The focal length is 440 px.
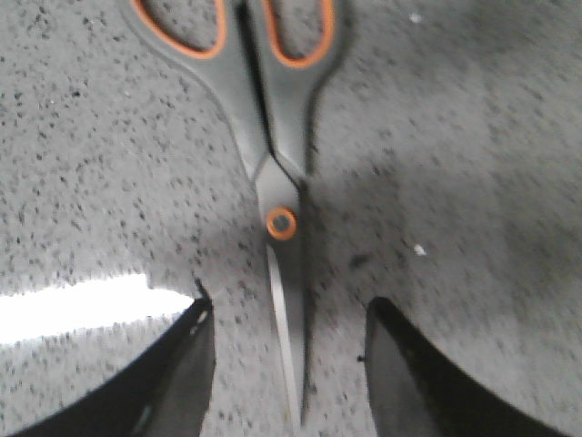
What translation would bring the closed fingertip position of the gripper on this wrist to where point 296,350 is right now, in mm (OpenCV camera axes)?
(0, 24, 58)

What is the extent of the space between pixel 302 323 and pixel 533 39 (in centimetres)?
14.2

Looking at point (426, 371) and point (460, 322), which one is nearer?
point (426, 371)

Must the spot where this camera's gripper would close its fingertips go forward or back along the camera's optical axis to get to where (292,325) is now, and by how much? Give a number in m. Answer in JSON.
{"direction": "forward", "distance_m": 0.055}

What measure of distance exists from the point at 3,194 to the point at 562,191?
0.215 metres

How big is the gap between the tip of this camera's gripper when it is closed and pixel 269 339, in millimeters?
63

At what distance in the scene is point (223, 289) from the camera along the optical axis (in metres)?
0.174

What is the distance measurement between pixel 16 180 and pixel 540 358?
0.705ft

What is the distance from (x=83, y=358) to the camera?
172 millimetres

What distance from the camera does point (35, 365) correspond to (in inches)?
6.75

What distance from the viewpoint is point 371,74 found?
172 millimetres

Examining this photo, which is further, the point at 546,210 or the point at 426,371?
the point at 546,210

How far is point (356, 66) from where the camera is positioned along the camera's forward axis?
0.564 feet

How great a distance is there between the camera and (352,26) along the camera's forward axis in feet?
0.563

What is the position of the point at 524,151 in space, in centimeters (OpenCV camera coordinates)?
(9.0, -2.2, 17.6)

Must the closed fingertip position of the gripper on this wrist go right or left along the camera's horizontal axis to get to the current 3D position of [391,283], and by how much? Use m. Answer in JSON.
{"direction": "right", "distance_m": 0.038}

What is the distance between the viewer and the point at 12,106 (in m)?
0.166

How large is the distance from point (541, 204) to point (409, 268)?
0.058m

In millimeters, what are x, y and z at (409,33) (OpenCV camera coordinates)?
(44, -67, 172)

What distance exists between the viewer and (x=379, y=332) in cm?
9.2

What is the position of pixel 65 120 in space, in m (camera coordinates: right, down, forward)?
(-0.085, -0.033, 0.167)

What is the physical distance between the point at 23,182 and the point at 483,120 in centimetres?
17.7

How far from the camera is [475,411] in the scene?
6.5 cm

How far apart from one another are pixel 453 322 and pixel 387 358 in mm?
104

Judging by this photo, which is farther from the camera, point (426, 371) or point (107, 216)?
point (107, 216)
